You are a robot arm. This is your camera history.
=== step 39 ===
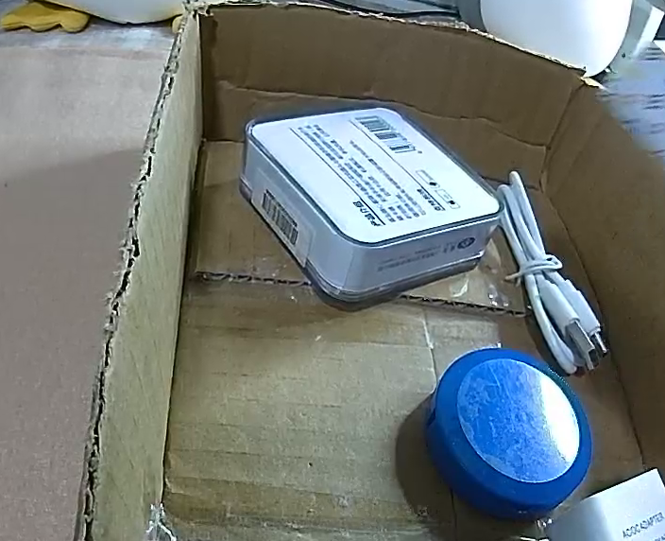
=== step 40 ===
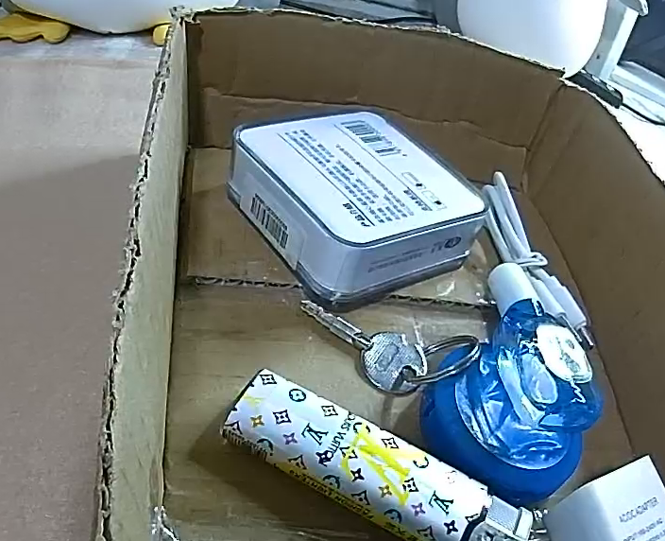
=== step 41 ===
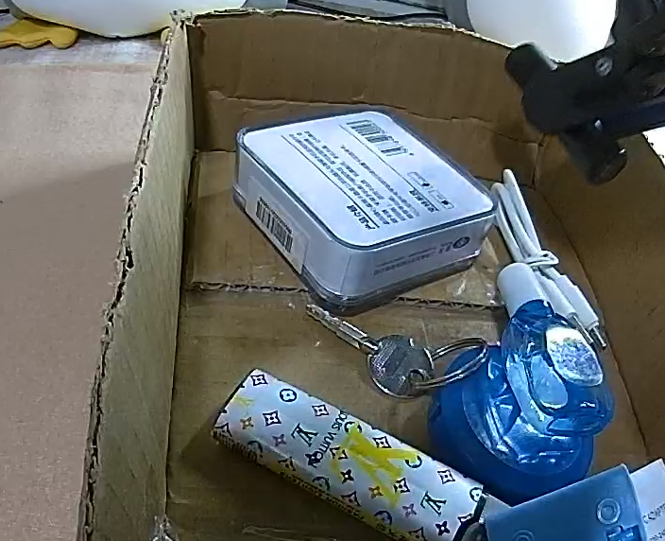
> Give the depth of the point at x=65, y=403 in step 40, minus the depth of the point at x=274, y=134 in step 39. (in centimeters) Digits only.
-5.1
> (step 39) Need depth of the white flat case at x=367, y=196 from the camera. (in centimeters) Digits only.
17.8
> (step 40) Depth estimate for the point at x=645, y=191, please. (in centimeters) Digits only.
19.5
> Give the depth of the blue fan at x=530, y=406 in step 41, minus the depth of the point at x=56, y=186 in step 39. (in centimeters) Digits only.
-5.9
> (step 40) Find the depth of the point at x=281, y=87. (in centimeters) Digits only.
22.6
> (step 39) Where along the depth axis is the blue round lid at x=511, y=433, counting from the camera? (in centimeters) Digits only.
14.7
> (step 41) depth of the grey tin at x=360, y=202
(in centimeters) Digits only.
17.7
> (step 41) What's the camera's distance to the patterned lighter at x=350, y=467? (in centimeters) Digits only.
13.1
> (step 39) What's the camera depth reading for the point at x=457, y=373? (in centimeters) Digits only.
15.8
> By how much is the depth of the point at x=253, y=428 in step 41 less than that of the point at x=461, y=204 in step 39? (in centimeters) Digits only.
5.1
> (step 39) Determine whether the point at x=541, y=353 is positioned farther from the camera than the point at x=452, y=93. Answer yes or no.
no
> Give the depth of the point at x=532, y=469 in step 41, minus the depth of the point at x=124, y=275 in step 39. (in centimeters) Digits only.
4.1
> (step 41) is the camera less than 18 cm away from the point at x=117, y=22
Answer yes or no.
no
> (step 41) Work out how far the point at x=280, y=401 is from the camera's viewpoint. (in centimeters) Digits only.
14.2
